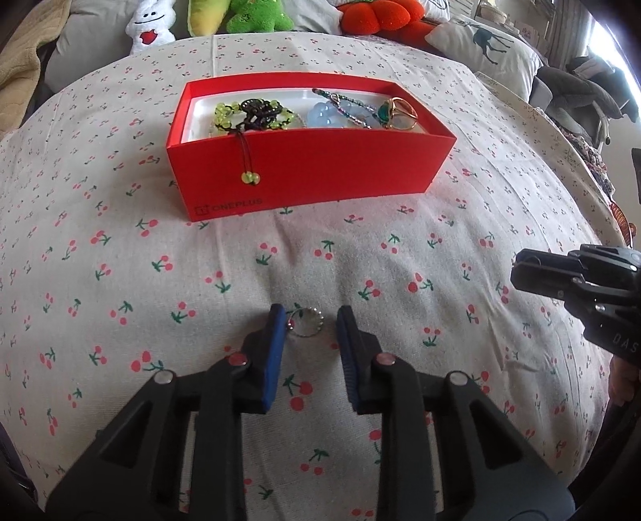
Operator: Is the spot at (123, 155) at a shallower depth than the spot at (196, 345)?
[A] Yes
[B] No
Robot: [B]
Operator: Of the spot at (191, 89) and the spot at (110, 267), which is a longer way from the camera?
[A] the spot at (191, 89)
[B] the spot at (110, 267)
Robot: [A]
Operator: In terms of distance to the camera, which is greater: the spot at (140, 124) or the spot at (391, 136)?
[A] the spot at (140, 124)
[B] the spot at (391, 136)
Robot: [A]
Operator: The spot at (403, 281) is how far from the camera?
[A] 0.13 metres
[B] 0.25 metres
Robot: [A]
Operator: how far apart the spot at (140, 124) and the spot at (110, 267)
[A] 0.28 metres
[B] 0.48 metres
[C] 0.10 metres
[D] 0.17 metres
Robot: [D]
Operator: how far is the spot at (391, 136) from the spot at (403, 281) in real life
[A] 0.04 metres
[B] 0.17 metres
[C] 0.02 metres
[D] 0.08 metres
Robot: [D]
